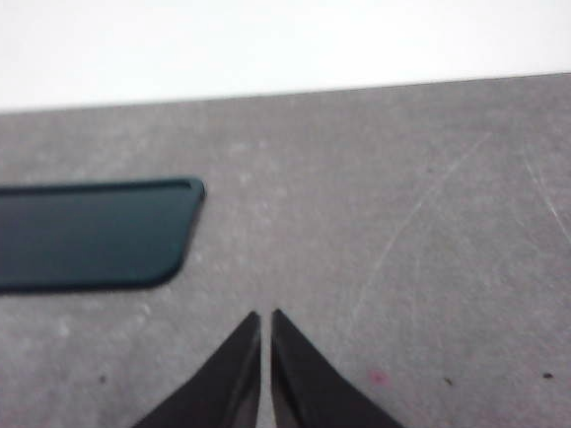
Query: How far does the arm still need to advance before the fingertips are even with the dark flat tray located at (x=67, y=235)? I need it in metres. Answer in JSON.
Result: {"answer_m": 0.256}
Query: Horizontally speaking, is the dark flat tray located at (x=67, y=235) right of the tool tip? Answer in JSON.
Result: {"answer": false}
